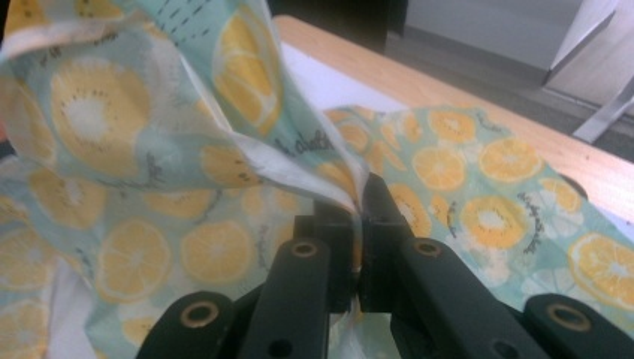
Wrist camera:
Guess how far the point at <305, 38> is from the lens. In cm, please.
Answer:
55.3 cm
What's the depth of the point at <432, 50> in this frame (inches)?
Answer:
66.2 in
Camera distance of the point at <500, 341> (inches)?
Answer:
1.9 in
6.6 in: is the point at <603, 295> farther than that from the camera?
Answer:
Yes
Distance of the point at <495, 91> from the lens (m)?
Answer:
1.436 m
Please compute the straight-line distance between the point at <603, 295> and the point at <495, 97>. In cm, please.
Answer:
139.6 cm
